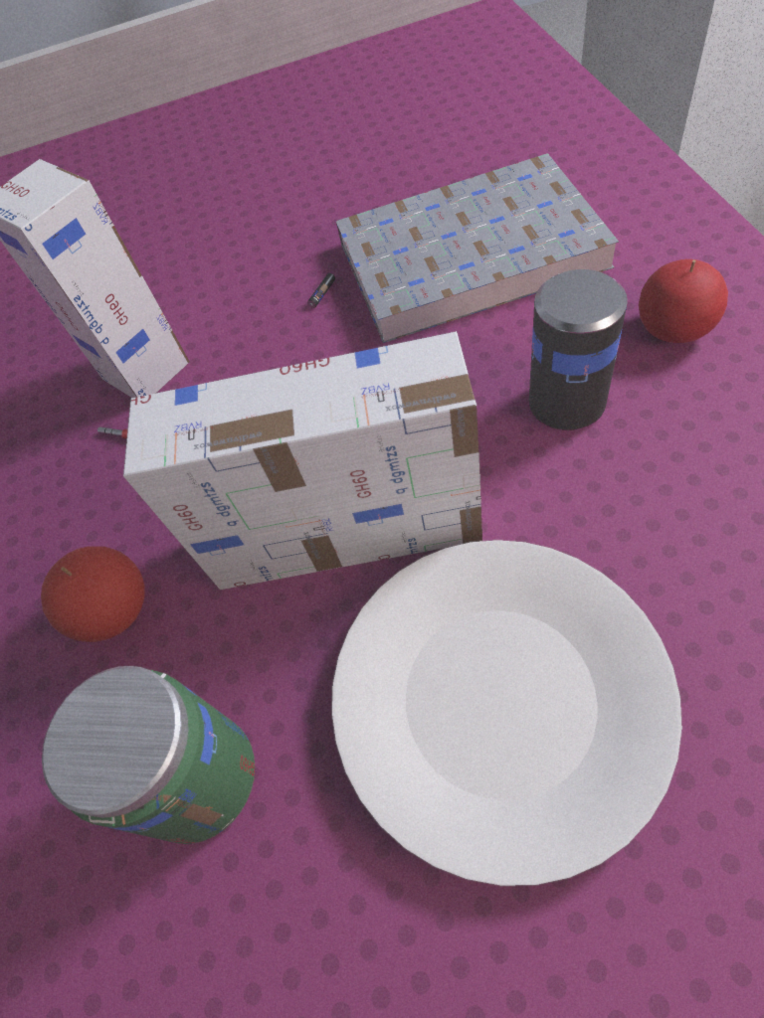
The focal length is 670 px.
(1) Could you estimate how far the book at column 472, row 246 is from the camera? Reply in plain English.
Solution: 26.5 inches or so.
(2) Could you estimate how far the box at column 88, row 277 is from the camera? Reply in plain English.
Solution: 22.1 inches or so.
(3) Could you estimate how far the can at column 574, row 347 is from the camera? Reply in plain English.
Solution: 19.3 inches or so.
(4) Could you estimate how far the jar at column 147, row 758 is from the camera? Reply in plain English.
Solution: 14.0 inches or so.
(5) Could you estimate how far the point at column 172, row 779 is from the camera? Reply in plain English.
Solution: 14.3 inches or so.
